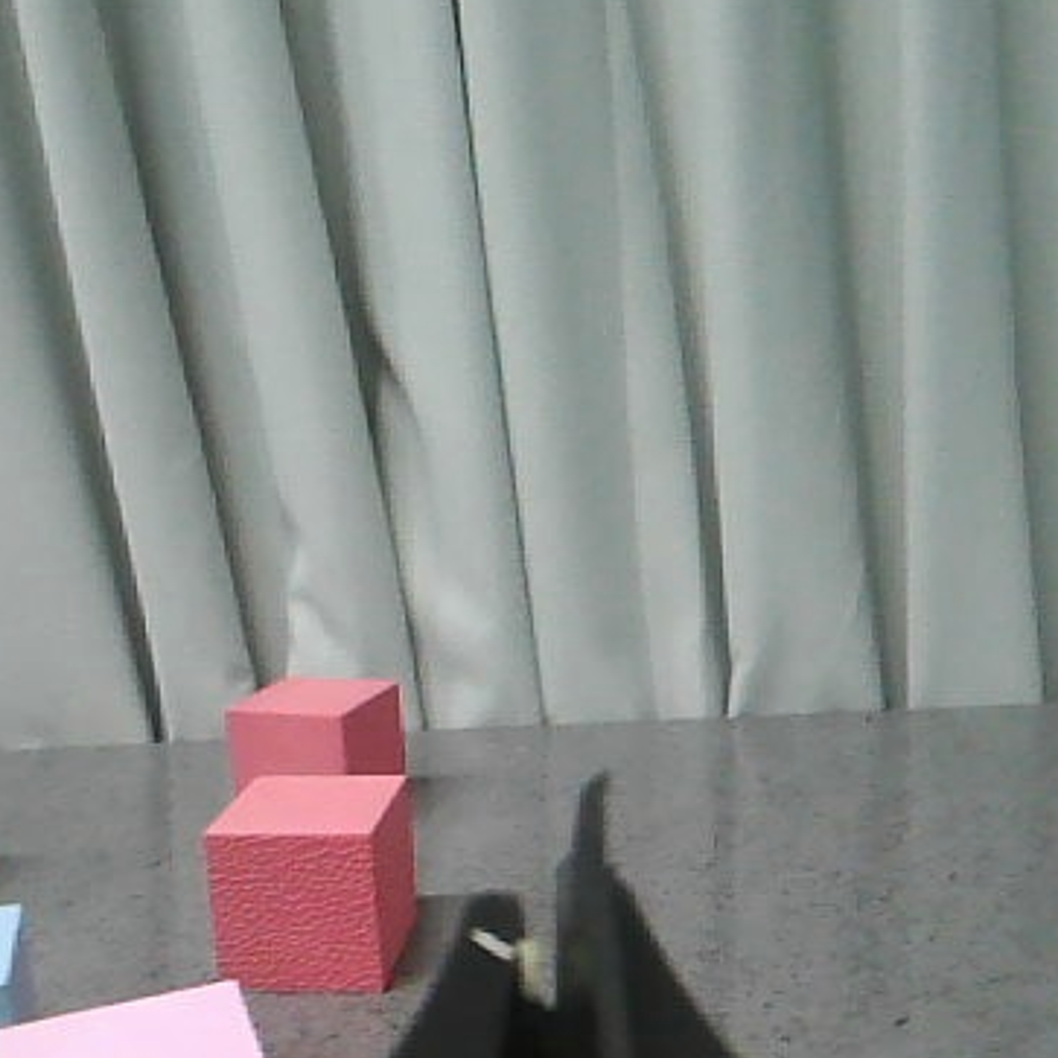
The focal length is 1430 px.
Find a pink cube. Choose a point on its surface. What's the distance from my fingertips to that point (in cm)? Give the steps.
Where the fingertips would meet: pixel (561, 998), depth ≈ 11.7 cm
Pink cube: pixel (310, 849), depth ≈ 49.6 cm
Ahead = object depth - fingertip depth = 49.6 - 11.7 = 37.9 cm
Right of the fingertips ≈ -7.7 cm
Down from the fingertips ≈ 5.3 cm
Total distance = √(ahead² + right² + down²) = √(37.9² + (-7.7)² + 5.3²) = 39.0 cm
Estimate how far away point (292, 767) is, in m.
0.65
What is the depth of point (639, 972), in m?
0.10
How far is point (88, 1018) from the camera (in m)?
0.38
